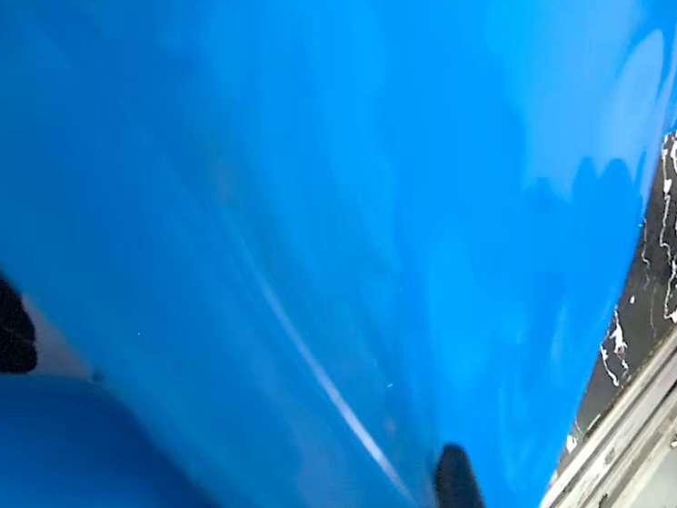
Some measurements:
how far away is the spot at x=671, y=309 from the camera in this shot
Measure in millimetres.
345 millimetres.
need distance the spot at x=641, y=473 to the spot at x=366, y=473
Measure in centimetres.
36.8 centimetres.
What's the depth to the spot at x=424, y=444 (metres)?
0.099 metres.
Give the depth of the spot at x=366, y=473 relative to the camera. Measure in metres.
0.088 metres.
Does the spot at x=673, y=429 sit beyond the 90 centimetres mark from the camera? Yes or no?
No.
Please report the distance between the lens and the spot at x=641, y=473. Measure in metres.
0.389 metres.
